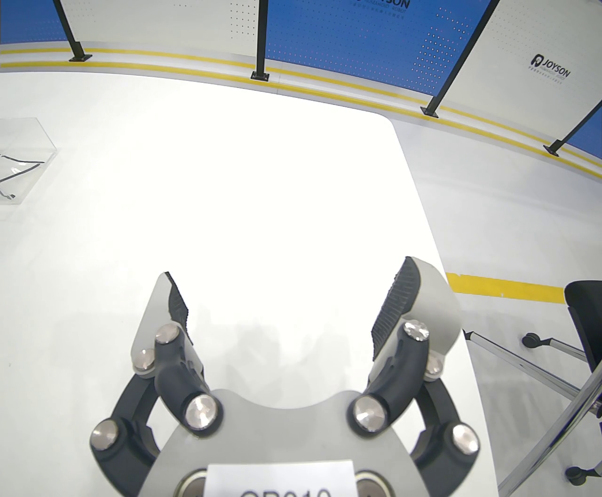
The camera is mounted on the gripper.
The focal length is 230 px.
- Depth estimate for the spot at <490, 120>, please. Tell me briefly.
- Somewhere near 1.98 metres.
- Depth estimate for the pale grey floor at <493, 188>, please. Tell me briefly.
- Somewhere near 1.51 metres.
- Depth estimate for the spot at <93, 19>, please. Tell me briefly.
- Somewhere near 1.41 metres.
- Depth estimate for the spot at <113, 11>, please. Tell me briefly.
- Somewhere near 1.39 metres.
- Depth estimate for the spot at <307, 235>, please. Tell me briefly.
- Somewhere near 0.24 metres.
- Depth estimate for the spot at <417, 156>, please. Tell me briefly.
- Somewhere near 1.57 metres.
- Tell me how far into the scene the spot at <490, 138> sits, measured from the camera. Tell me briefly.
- Close to 1.95 metres.
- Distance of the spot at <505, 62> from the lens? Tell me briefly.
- 1.56 metres from the camera.
